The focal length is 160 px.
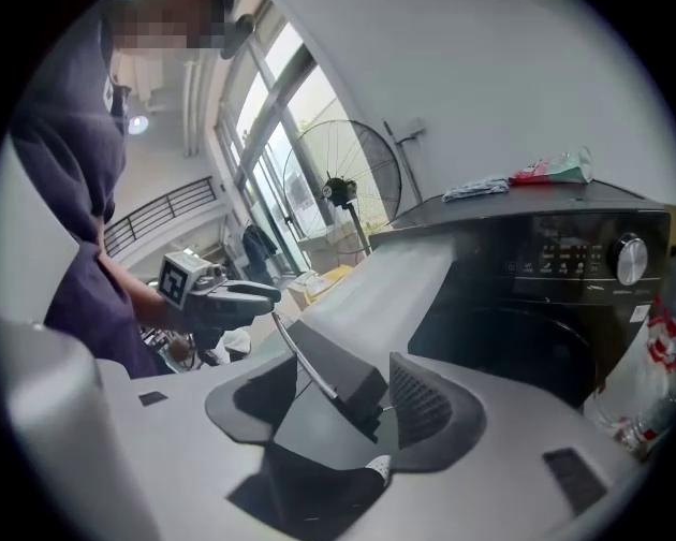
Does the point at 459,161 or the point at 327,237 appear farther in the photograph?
the point at 327,237

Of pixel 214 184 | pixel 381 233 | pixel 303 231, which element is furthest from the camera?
pixel 214 184

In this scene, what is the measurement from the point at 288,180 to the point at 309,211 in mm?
623

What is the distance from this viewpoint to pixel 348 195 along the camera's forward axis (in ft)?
3.117

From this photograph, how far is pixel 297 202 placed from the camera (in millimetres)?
2392

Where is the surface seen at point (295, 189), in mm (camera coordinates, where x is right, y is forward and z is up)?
(-642, 2263, 1225)

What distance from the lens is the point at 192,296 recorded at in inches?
8.08

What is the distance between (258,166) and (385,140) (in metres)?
2.833

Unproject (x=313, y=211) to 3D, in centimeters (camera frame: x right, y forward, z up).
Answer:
(-35.4, 227.8, 85.5)

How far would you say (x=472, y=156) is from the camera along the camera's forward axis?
0.585 meters

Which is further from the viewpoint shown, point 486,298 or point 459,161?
point 459,161

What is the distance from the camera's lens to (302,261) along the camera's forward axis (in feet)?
11.094

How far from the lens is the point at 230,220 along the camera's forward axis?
449.1cm

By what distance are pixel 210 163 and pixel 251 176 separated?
7.426 feet

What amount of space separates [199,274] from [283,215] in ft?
9.448

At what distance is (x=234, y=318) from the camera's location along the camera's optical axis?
23.1cm

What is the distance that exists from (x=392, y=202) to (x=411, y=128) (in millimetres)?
478

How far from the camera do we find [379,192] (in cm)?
104.4

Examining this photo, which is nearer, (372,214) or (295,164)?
(372,214)

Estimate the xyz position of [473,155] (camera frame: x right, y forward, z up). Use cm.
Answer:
(69.7, 57.8, 59.9)

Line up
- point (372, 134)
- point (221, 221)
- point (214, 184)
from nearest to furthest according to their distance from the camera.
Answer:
point (372, 134) → point (214, 184) → point (221, 221)

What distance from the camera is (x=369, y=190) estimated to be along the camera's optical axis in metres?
1.177

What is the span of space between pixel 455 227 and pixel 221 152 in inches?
215.28
